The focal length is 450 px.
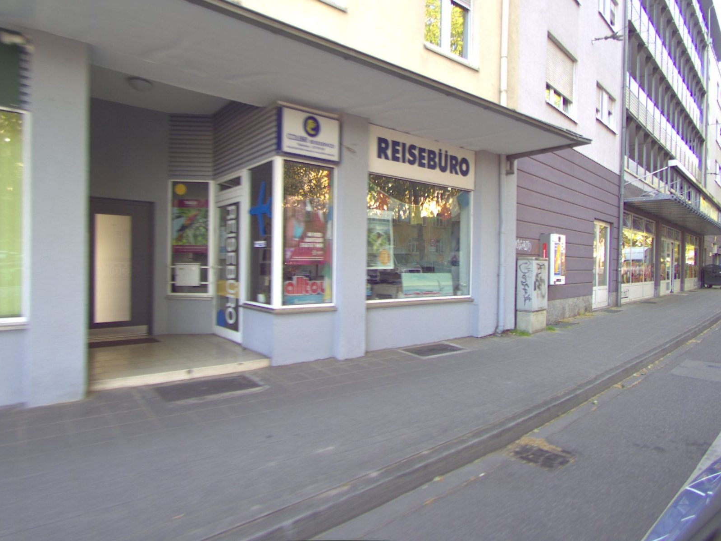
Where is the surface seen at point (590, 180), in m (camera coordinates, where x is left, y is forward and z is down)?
(-5.86, 11.68, -2.22)

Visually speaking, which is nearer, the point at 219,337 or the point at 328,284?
the point at 328,284

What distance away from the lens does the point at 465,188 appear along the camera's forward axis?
26.0 ft

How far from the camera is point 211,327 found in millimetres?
7143

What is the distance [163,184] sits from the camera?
22.9 ft

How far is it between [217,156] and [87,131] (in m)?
3.01

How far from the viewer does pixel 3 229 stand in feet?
13.7

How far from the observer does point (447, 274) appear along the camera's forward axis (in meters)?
7.76

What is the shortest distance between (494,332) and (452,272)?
1.30 metres

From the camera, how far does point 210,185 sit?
7055 millimetres

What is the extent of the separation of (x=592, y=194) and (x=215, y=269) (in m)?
9.86

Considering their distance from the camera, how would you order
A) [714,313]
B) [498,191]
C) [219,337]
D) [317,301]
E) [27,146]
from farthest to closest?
[714,313]
[498,191]
[219,337]
[317,301]
[27,146]

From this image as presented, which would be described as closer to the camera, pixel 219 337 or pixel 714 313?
pixel 219 337

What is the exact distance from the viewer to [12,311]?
423 centimetres

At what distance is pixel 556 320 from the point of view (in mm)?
10143

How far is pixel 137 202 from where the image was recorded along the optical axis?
681cm

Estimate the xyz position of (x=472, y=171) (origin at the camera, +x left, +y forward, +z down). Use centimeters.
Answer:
(-192, 778, -164)

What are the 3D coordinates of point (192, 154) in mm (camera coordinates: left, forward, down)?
(2698, 7036, -1784)

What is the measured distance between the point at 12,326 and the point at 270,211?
9.41 feet

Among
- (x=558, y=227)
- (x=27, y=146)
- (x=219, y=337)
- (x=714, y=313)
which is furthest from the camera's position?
(x=714, y=313)

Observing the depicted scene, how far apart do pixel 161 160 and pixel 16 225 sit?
308 cm

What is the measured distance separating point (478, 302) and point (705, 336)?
5652 mm

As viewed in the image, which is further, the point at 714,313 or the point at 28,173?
the point at 714,313
